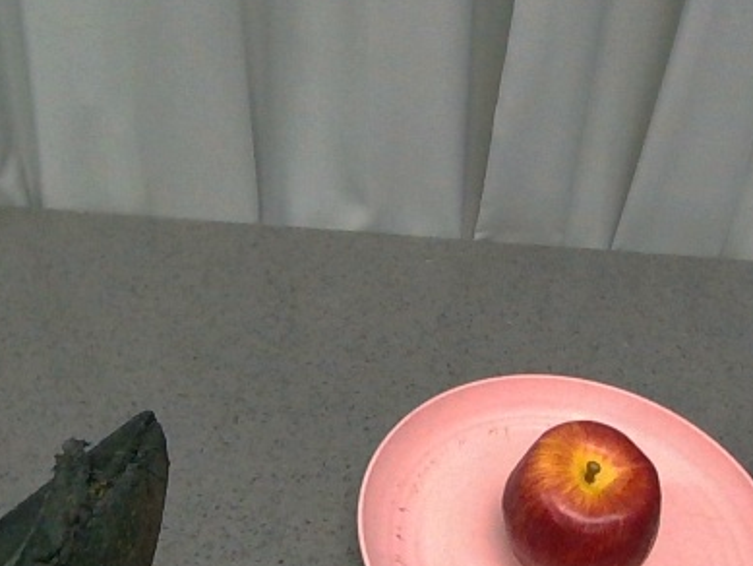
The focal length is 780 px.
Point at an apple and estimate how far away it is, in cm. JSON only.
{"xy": [579, 503], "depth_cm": 36.9}
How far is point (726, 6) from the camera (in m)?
0.59
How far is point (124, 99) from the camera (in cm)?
68.2
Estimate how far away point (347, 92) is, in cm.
66.6
